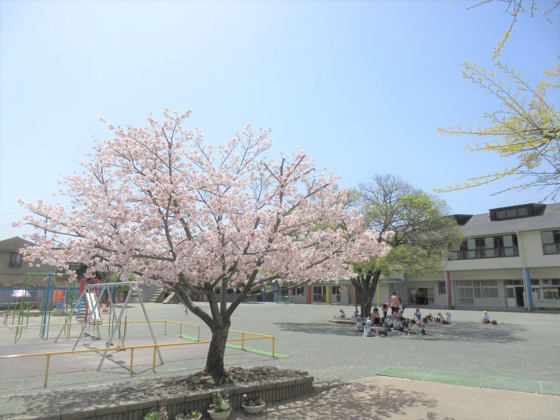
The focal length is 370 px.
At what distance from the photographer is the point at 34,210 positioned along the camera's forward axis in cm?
784

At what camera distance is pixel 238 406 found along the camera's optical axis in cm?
686

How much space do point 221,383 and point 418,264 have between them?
59.6ft

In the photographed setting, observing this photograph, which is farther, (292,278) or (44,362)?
(44,362)

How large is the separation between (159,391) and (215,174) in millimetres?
4450

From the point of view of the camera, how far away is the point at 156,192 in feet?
23.0

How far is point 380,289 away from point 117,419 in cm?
4156

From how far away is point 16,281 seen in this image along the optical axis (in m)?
38.6

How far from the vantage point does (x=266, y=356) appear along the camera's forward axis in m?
11.8

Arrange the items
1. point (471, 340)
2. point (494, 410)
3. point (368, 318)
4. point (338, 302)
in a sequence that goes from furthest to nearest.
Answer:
point (338, 302) → point (368, 318) → point (471, 340) → point (494, 410)

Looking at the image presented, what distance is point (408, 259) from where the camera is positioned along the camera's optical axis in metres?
22.4

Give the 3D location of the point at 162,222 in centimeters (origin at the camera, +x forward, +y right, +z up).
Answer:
(730, -231, -24)

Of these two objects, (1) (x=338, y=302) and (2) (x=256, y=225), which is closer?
(2) (x=256, y=225)

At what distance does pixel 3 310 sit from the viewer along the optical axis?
109ft

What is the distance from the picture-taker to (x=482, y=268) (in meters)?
34.8

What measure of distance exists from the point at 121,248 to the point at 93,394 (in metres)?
2.86

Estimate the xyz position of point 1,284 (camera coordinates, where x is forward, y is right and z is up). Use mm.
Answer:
(37531, -28132, -7537)

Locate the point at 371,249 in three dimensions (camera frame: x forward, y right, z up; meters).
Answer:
(9.19, 2.26, -0.97)

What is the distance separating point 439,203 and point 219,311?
19.6 metres

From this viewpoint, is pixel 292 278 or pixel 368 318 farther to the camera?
pixel 368 318

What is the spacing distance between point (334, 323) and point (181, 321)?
975cm

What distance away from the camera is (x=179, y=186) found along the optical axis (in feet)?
24.1

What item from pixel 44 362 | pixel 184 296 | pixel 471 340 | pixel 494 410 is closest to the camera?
pixel 494 410
